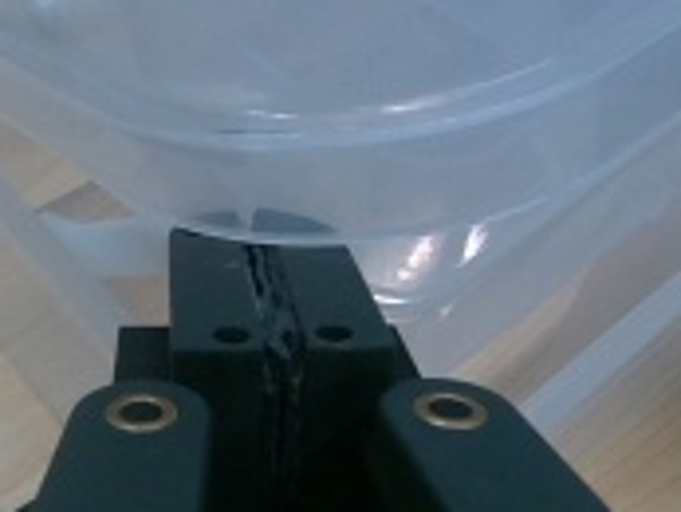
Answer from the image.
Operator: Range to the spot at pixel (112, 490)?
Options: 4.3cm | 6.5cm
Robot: 6.5cm
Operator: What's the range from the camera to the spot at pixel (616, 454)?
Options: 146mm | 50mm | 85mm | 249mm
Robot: 249mm
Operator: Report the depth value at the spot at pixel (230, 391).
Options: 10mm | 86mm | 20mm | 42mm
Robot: 86mm
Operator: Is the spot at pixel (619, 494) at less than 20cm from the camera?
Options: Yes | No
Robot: No
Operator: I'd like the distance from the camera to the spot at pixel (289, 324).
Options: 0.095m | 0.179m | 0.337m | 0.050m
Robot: 0.095m
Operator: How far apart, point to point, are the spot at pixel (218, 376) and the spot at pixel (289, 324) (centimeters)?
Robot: 1.3cm
